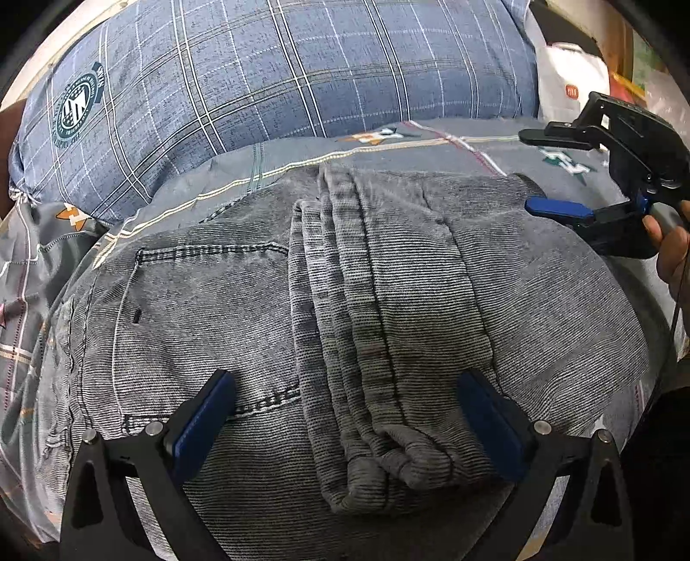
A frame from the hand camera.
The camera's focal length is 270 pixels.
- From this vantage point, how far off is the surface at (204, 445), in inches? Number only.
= 2.8
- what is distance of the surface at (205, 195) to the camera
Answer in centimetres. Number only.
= 24.7
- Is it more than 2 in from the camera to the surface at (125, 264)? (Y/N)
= Y
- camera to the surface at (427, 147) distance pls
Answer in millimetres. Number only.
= 242
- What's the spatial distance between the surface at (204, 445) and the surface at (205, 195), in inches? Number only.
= 10.2
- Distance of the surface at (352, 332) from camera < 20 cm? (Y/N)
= Y
